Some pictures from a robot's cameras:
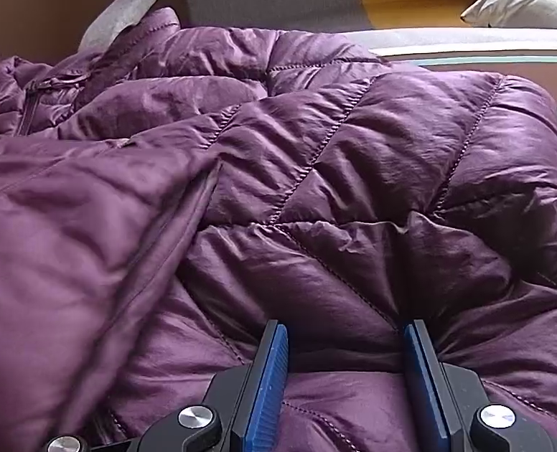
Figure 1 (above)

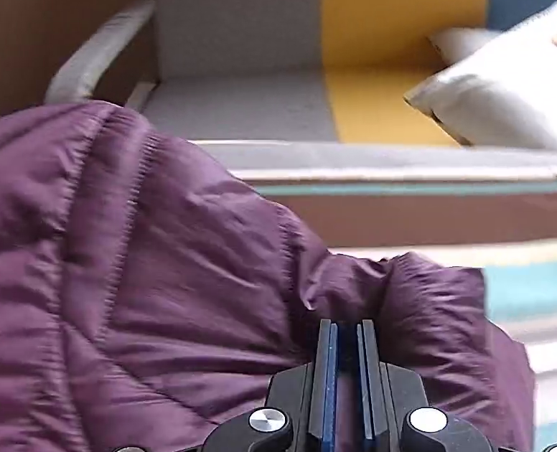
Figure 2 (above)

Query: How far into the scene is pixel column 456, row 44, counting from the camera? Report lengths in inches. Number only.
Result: 31.2
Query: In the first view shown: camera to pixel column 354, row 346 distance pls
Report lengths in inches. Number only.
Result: 4.8
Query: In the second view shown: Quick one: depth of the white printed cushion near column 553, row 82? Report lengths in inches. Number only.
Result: 20.9
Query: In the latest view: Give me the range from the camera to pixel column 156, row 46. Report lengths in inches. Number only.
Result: 37.4
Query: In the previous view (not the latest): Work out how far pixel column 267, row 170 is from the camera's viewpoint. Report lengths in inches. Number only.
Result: 6.0
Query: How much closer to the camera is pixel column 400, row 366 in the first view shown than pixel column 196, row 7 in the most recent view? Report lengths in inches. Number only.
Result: 30.6
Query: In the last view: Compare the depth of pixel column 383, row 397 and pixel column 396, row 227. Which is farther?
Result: pixel column 396, row 227
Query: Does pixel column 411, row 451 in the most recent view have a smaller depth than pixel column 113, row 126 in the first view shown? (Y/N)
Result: Y
